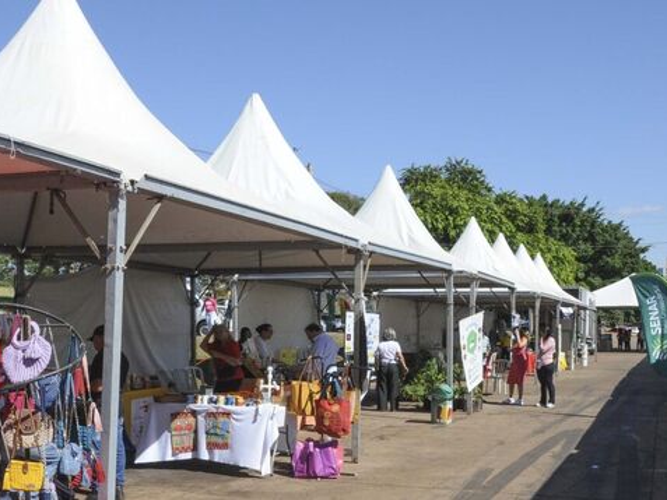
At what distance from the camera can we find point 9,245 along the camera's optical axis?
12279 millimetres

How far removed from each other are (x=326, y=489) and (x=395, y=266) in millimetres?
7257

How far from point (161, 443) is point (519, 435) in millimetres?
6151

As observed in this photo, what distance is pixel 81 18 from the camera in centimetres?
906

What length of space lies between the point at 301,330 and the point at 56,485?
1558 centimetres

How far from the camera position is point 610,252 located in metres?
65.2

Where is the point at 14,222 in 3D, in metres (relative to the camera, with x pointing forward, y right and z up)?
(10.62, -3.69, 0.32)

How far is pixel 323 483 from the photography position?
9562mm

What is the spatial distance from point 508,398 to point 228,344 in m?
9.19

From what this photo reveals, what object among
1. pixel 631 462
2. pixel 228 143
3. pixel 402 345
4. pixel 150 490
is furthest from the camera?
pixel 402 345

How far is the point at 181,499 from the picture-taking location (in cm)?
848

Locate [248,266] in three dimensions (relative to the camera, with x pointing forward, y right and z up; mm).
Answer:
(16280, -1491, -281)

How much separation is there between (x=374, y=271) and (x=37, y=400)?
1054cm

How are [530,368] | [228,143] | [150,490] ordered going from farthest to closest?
[530,368], [228,143], [150,490]

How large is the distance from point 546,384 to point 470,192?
30.4 meters

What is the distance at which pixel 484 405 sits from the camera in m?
18.9

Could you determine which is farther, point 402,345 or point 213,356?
point 402,345

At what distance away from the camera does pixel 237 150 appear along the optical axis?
13452 millimetres

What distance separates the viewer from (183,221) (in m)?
10.2

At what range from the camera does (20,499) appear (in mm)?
6684

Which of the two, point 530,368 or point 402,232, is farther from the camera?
point 530,368

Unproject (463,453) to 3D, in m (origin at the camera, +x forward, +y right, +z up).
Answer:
(11.93, 1.63, -2.57)
